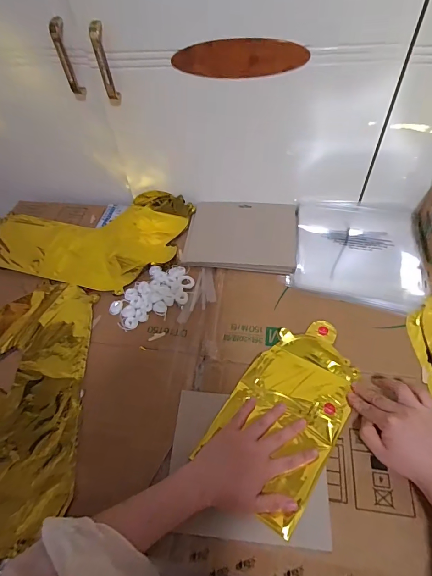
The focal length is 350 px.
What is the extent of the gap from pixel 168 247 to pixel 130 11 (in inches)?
14.29

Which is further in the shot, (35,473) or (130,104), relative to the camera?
(130,104)

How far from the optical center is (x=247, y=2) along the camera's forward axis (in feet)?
1.823

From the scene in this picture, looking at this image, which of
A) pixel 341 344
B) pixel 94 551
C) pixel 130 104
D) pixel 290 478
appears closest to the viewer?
pixel 94 551

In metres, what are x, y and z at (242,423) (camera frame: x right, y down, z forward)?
(0.035, 0.180, 0.463)

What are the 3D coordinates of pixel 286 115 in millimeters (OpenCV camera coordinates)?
(123, -300, 607)

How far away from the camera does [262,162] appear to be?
2.182 ft

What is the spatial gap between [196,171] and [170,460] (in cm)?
50.3

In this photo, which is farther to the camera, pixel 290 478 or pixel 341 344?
pixel 341 344

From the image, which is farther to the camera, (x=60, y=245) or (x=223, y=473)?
(x=60, y=245)

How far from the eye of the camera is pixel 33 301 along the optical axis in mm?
596

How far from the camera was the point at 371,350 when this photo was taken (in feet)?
1.718

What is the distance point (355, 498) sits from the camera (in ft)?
1.353

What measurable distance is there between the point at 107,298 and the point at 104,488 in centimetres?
28.7

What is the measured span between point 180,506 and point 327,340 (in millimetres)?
297

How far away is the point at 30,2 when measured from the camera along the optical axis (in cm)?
79.8

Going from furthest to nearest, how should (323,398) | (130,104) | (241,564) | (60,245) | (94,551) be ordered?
(60,245), (130,104), (323,398), (241,564), (94,551)

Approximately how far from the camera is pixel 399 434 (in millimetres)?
401

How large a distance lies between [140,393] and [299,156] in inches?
19.70

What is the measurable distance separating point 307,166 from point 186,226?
0.257 m

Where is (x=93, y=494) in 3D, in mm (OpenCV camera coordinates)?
(-149, 251, 425)

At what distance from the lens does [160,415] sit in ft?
1.556

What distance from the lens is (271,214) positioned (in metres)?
0.687
